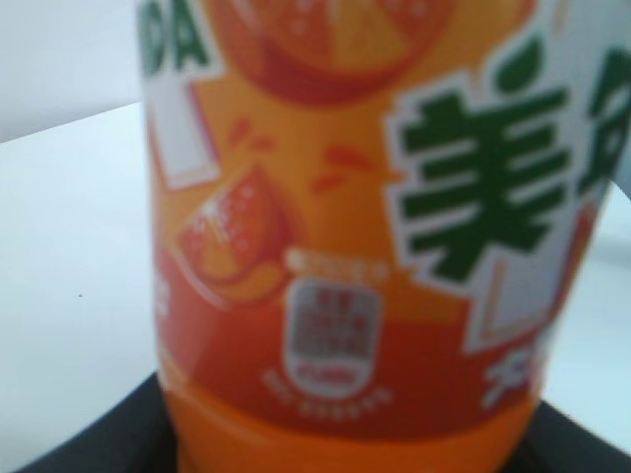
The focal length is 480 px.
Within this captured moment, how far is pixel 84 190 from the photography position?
1.243 ft

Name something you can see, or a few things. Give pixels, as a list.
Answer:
- label (345,247)

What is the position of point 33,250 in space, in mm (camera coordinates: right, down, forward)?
(-180, 17, 307)

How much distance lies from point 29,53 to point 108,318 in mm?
371

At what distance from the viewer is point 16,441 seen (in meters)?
0.206

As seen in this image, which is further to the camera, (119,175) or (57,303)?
(119,175)

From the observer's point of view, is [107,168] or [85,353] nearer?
[85,353]

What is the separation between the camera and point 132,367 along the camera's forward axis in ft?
0.813

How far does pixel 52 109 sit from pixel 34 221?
24.3cm

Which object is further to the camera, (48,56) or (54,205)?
(48,56)

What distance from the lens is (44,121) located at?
520 mm

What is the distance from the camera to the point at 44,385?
0.230 m

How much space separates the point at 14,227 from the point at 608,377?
1.187ft

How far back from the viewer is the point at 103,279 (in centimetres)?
29.8

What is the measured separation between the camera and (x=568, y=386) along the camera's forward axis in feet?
0.750

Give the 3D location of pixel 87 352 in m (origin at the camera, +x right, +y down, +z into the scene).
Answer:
(-0.119, 0.066, 0.250)

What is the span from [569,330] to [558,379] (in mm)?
41

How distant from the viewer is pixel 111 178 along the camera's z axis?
0.404 m
